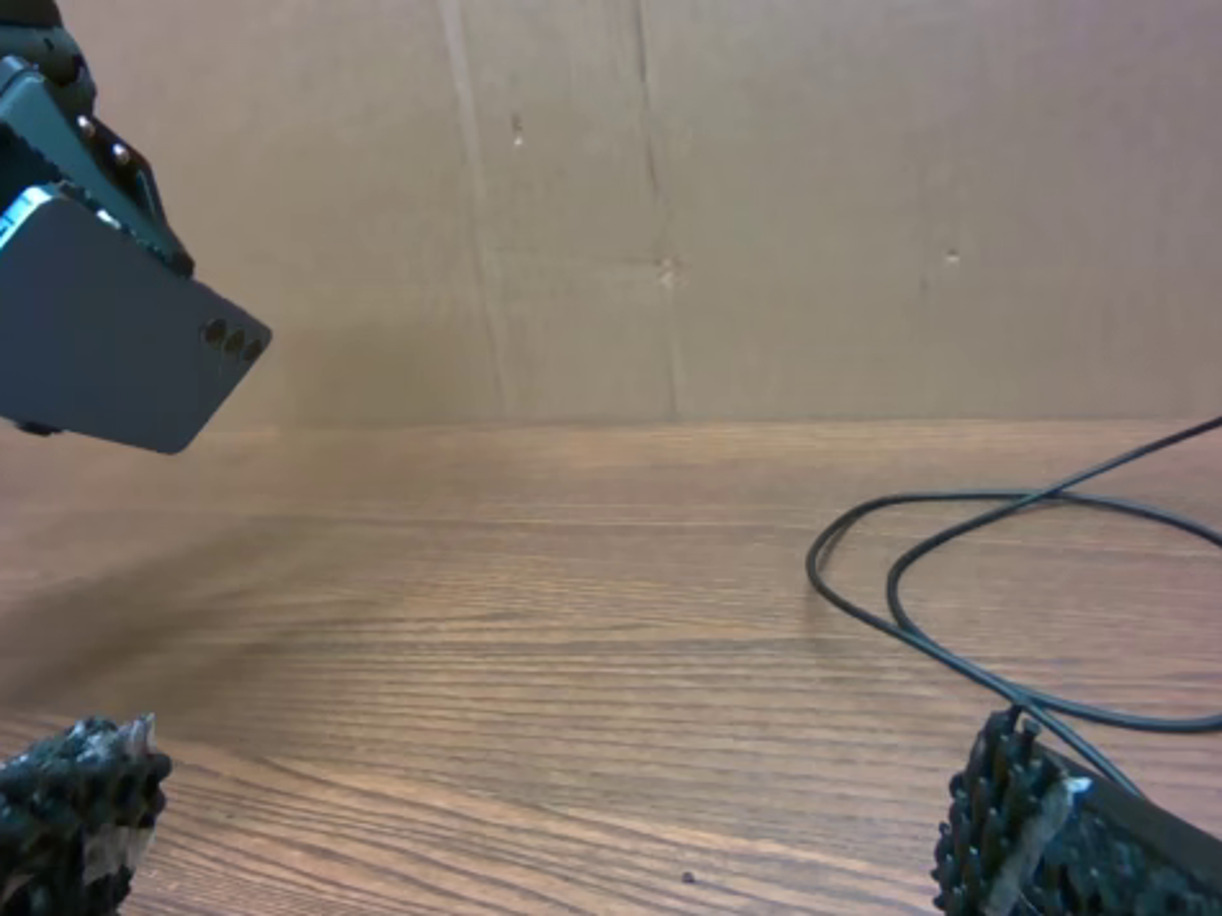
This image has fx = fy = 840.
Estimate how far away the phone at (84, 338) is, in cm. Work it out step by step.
True span ≈ 7.5 cm
Opposite edges: (25, 424), (145, 251)
Span in pixels = √((145 − 25)² + (424 − 251)²) = 211 px
Depth = focal length × true span ÷ span in pixels = 840 × 7.5 ÷ 211 = 29.9 cm
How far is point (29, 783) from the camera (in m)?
0.074
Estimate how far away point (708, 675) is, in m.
0.386
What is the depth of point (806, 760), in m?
0.331
